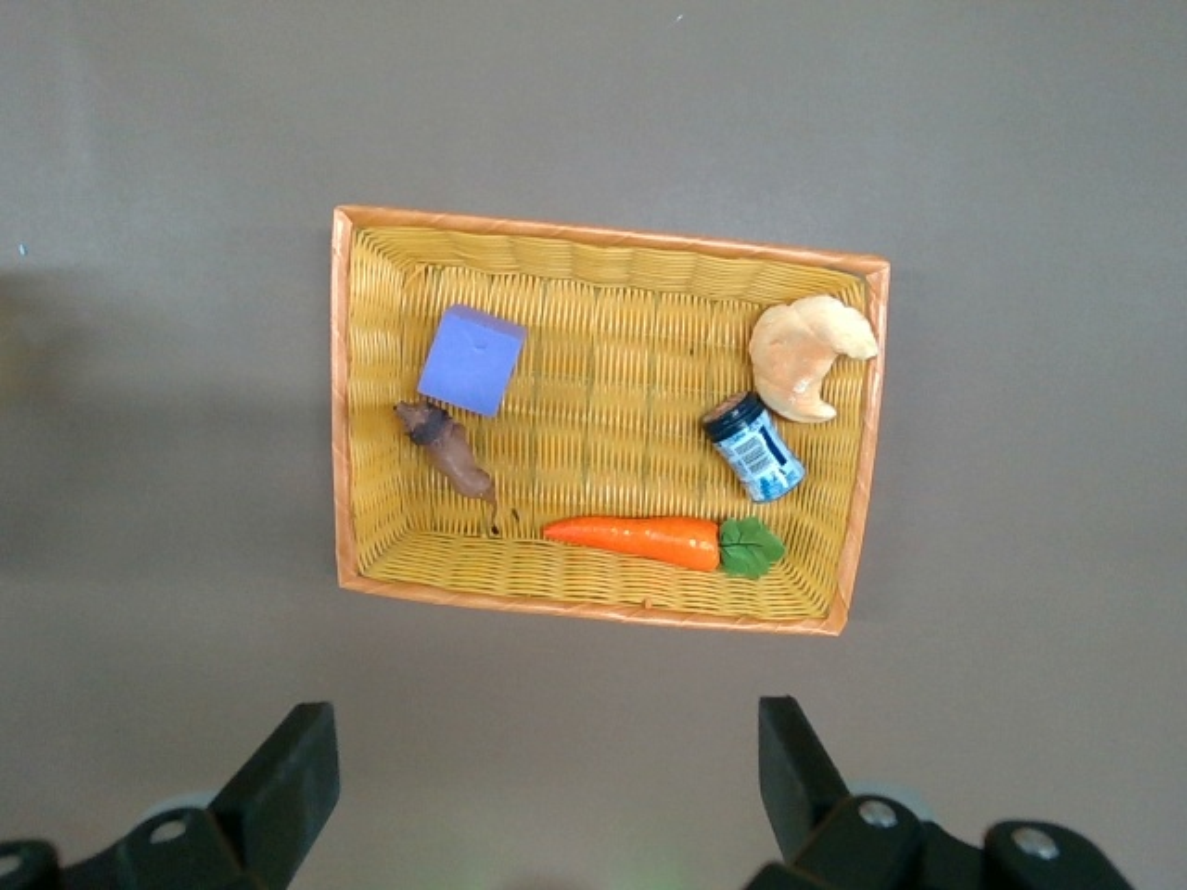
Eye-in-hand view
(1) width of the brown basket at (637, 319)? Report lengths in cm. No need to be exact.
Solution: 39
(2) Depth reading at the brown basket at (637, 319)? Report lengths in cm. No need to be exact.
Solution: 57
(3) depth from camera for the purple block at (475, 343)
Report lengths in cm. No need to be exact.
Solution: 50
